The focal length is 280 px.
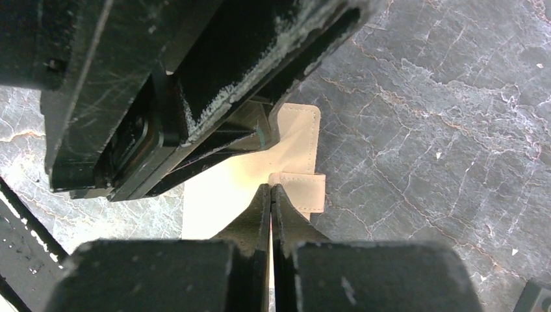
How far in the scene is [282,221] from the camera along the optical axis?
0.092 m

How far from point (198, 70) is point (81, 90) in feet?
0.080

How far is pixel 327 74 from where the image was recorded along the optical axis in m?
0.172

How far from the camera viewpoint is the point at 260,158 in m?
0.162

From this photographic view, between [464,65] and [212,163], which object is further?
[464,65]

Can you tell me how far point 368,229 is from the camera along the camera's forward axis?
172 millimetres

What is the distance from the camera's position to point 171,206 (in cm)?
18.3

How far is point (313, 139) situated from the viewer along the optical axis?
16.1 cm

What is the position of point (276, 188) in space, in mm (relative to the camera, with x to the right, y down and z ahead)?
(1, 15, 134)

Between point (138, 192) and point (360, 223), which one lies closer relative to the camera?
point (138, 192)

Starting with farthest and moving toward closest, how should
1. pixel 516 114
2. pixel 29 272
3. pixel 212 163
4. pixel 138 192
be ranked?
pixel 29 272, pixel 516 114, pixel 212 163, pixel 138 192

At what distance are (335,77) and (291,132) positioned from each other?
1.81 inches

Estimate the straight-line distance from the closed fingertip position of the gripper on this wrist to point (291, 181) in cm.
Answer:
1.4

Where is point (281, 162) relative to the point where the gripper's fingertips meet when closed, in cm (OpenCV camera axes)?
(0.6, -1.4, 1.2)

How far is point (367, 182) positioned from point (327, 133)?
0.127ft

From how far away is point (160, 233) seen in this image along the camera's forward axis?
184 millimetres

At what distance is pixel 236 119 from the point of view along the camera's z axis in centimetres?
10.4

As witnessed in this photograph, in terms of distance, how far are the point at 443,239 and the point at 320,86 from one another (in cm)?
11.9

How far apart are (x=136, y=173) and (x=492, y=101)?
0.191 m

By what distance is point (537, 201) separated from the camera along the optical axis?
6.43 inches

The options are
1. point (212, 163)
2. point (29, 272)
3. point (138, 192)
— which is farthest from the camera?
point (29, 272)

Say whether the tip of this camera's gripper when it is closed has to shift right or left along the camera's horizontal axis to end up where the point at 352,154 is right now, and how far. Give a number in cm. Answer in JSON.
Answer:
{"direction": "right", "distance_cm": 5.0}

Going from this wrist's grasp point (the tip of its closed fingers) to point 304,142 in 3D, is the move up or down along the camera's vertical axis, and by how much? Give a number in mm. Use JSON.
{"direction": "up", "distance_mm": 25}

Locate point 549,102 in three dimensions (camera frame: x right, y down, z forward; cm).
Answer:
(15.9, -3.2, 16.1)

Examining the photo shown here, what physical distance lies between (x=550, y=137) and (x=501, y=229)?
6.0cm

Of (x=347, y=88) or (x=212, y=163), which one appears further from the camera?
(x=347, y=88)

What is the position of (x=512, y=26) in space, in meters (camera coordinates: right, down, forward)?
(0.139, -0.076, 0.162)
